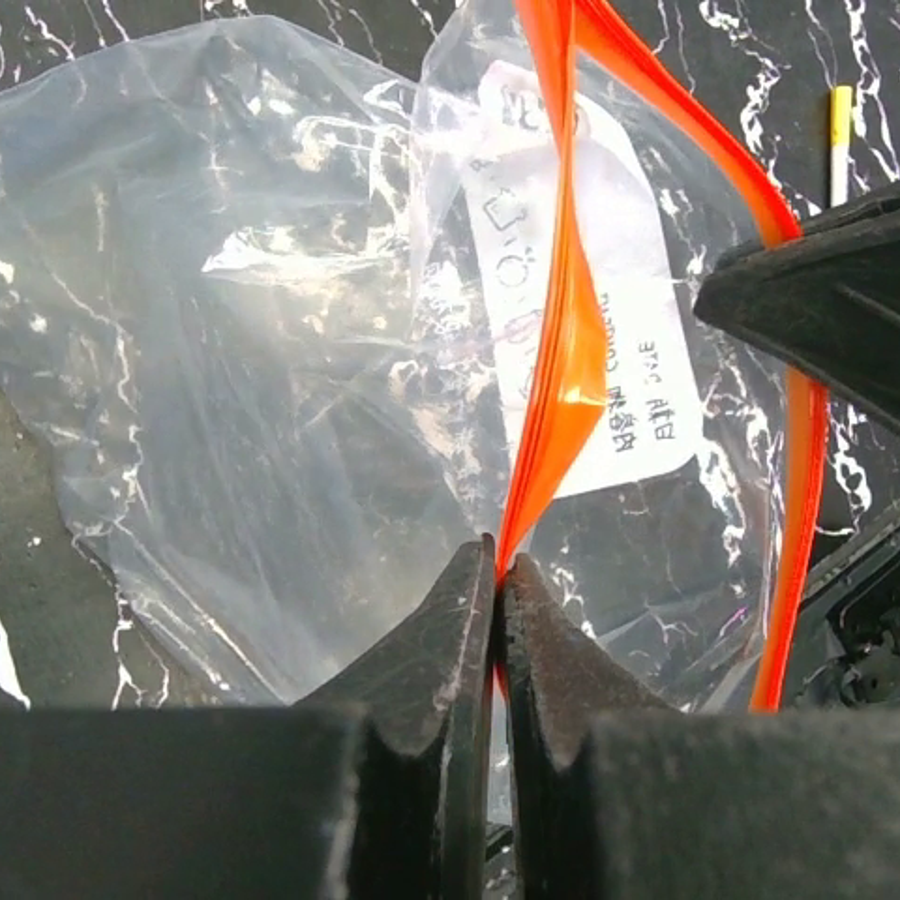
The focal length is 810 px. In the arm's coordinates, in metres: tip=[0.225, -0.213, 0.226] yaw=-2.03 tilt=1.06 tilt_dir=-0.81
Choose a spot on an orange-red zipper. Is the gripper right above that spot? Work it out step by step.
Orange-red zipper: at (574, 321)
Going straight down, the gripper lands at: (238, 543)
Offset right in the image ≈ 0.001 m
Offset up in the image ≈ 0.039 m
Image right, in the arm's axes = (cos(yaw), sin(yaw)) = (cos(-2.03), sin(-2.03)) = (-0.443, -0.896)
Image up, in the arm's axes = (-sin(yaw), cos(yaw)) = (0.896, -0.443)
Move = offset right * image right + offset up * image up = 0.001 * (-0.443, -0.896) + 0.039 * (0.896, -0.443) = (0.035, -0.018) m
Target = tip + move = (0.225, -0.213) + (0.035, -0.018) = (0.260, -0.231) m
Length of the move = sqrt(0.035^2 + (-0.018)^2) = 0.039 m
Lined up (within 0.02 m)? 0.039 >= 0.02, so no
